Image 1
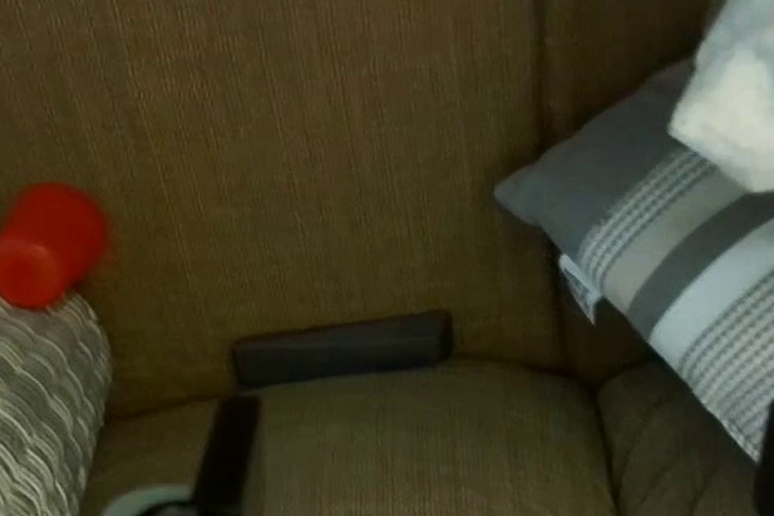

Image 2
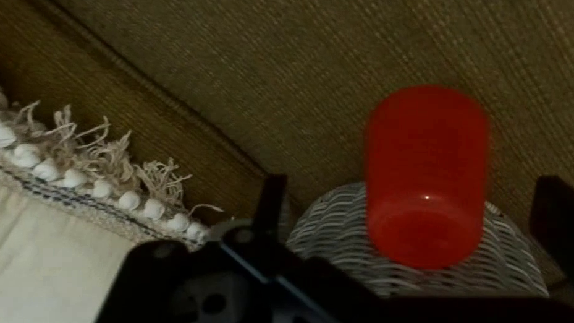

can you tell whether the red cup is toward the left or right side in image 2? Right
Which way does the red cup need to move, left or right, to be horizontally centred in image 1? Right
